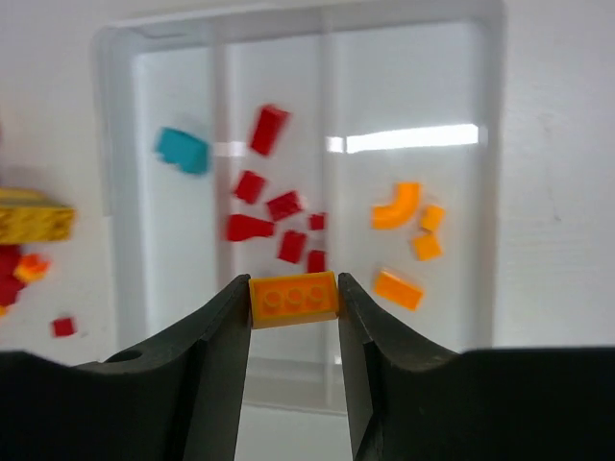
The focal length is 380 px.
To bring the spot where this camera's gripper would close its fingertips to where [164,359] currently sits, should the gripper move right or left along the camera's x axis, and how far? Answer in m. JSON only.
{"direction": "left", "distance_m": 0.022}

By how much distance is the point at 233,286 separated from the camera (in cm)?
12.7

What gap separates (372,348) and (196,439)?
38 mm

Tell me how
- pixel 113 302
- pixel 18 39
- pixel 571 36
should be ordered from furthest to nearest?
pixel 18 39 → pixel 113 302 → pixel 571 36

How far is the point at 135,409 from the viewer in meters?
0.05

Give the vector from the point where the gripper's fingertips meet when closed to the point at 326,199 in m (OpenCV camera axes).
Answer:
(0.017, -0.044, 0.124)

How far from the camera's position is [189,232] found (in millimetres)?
301

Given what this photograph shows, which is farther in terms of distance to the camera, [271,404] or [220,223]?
[220,223]

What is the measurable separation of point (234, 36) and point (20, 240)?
23.1cm

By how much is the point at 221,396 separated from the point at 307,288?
0.173 feet

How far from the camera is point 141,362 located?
67 mm

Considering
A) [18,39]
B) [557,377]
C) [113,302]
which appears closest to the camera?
[557,377]

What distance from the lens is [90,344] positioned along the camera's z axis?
0.35m

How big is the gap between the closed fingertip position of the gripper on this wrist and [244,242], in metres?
0.15

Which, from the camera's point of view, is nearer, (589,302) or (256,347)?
(589,302)

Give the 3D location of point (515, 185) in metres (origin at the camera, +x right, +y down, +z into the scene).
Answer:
(0.136, -0.031, 0.248)

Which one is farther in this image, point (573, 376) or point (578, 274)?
point (578, 274)

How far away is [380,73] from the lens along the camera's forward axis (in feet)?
0.84

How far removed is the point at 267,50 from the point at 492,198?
0.19 meters

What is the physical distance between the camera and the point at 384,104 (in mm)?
258

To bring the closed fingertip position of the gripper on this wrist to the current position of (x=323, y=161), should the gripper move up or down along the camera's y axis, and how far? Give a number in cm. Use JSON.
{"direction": "up", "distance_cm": 7.0}

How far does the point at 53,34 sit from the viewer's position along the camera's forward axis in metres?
0.31

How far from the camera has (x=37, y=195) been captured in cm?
32.6

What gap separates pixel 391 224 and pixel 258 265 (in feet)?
0.34

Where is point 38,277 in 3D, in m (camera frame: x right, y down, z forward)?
(-0.246, 0.040, 0.342)

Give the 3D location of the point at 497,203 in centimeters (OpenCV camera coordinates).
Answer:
(12.3, -2.0, 24.8)

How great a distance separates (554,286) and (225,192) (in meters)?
0.24
